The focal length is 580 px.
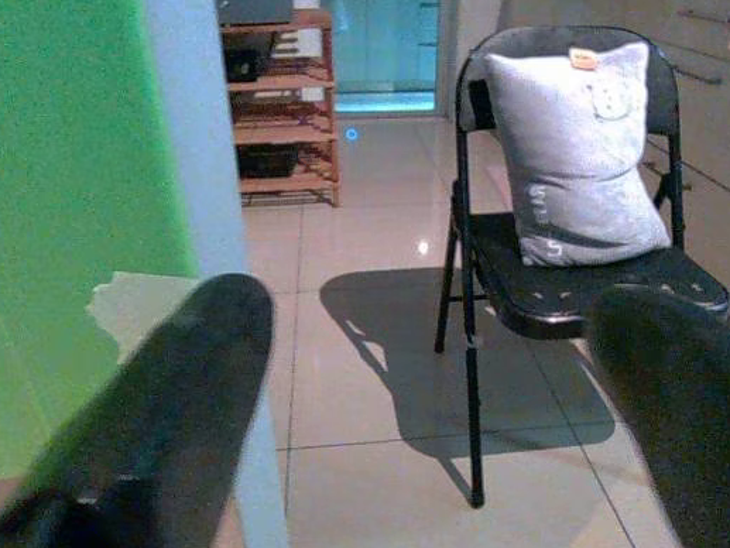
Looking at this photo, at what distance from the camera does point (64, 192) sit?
17.4 centimetres

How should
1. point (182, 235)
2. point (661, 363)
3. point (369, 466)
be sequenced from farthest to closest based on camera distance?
point (369, 466) → point (182, 235) → point (661, 363)

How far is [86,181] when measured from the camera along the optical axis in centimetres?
17.3

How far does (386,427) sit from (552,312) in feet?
1.406

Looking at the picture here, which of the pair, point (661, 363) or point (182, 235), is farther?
point (182, 235)

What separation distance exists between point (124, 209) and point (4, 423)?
0.101 metres

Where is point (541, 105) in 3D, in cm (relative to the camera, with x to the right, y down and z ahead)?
(27.4, -26.2, 87.4)

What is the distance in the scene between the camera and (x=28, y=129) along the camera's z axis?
0.163 meters

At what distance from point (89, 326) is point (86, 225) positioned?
3.9 centimetres

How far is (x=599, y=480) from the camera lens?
38.74 inches

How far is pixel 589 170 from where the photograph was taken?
875mm

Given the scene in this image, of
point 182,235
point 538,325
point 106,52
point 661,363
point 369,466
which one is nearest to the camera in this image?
point 661,363

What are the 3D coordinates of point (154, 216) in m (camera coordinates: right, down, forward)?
(-0.065, -0.018, 0.182)

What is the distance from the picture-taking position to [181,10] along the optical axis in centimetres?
19.6

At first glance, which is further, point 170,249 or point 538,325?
point 538,325

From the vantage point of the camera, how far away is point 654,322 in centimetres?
8.5

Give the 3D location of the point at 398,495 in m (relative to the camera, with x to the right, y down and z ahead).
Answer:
(0.057, 0.370, 0.971)

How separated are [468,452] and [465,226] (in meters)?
0.410

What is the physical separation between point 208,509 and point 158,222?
0.125m

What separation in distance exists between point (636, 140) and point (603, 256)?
0.200 m

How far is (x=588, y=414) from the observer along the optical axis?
3.636 ft

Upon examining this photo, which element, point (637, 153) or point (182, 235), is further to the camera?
point (637, 153)

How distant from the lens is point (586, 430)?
1.075 metres
